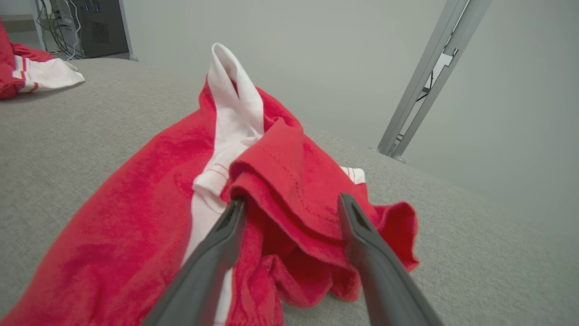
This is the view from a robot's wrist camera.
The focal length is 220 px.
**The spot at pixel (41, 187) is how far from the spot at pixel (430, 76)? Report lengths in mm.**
632 millimetres

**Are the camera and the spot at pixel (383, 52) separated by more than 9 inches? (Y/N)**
Y

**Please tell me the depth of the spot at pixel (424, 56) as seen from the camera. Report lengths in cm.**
46.1 centimetres

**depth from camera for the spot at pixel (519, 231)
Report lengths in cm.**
24.1 centimetres

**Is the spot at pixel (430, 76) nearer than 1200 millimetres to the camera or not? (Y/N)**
Y

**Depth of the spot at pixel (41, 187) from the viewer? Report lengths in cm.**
16.0 centimetres

